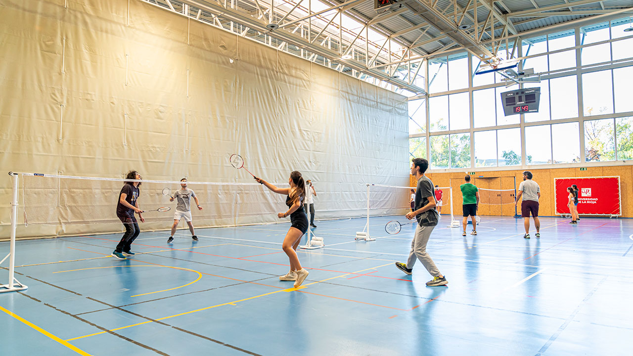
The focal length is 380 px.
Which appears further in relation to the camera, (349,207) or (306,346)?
(349,207)

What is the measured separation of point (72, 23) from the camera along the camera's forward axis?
44.1 feet

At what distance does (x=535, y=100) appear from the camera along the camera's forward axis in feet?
73.4

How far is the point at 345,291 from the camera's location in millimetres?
5672

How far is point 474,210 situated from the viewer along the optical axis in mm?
13695

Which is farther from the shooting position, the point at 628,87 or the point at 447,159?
the point at 447,159

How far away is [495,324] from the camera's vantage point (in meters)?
4.18

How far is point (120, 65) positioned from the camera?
47.8 ft

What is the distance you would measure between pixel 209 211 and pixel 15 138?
7.40m

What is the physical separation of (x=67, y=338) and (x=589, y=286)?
705 cm

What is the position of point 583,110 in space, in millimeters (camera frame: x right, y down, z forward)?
(17055, -4339, 24172)

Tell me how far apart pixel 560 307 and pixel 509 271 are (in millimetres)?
2419

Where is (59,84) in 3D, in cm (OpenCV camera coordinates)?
(-888, -322, 1307)

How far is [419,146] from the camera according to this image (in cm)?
3134

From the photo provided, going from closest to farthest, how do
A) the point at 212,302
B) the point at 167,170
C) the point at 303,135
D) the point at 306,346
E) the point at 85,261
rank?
the point at 306,346
the point at 212,302
the point at 85,261
the point at 167,170
the point at 303,135

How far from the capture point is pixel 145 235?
45.6ft

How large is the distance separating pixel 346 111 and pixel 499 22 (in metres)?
11.1

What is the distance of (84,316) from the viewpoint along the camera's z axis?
449 centimetres

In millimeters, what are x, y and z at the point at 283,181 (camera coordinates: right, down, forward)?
(-1770, 200, 20391)

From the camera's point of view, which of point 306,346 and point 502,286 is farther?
point 502,286

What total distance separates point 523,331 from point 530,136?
25.8 meters

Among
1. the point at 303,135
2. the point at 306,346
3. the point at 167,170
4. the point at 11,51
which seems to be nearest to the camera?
the point at 306,346

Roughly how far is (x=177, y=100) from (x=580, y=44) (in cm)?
2501
